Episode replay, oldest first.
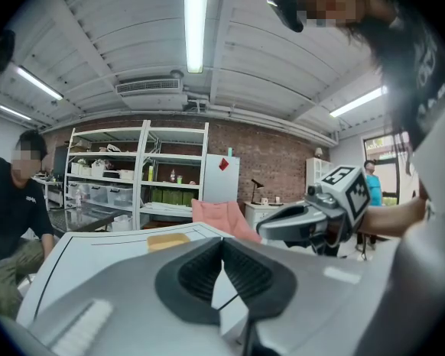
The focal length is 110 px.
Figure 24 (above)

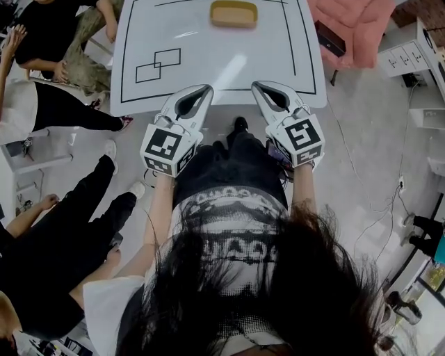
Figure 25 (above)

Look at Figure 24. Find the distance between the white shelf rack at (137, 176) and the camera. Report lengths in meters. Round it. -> 1.6 meters
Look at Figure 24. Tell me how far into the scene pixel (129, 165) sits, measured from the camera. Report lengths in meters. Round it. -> 2.1 meters
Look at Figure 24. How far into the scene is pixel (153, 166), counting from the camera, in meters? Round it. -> 2.1 meters
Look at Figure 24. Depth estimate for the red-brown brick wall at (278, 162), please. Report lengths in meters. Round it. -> 2.8 meters
